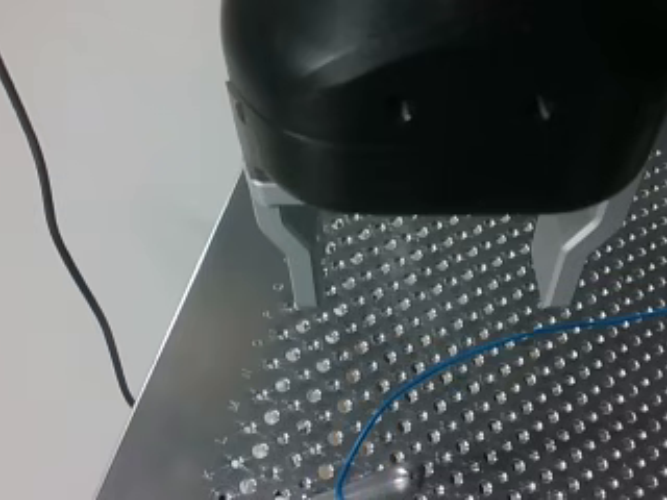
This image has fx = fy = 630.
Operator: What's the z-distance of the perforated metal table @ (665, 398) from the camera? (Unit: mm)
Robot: Its depth is about 445 mm.
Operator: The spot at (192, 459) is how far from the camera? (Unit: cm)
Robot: 35.4 cm, roughly.
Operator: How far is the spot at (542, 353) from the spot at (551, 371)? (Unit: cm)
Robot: Around 1.4 cm, point to point.
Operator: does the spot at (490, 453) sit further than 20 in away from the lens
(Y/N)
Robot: N
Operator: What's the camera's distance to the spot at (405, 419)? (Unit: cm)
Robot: About 39.2 cm.
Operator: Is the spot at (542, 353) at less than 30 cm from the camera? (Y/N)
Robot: N
